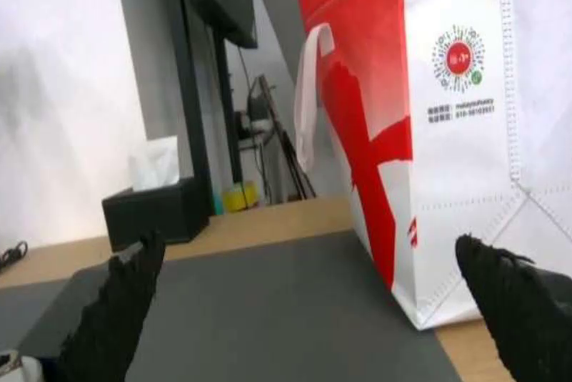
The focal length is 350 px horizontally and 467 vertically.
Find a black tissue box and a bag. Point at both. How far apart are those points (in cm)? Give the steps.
Black tissue box: pixel (173, 209), depth ~ 75.5 cm
Bag: pixel (471, 99), depth ~ 31.4 cm
Gap across the image ~ 41.1 cm
Depth gap = 75.5 - 31.4 = 44.1 cm
Total distance = sqrt(gap across the image**2 + depth gap**2) = sqrt(41.1**2 + 44.1**2) = 60.3 cm
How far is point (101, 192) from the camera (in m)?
0.95
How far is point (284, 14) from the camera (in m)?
1.84
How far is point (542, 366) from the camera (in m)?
0.09
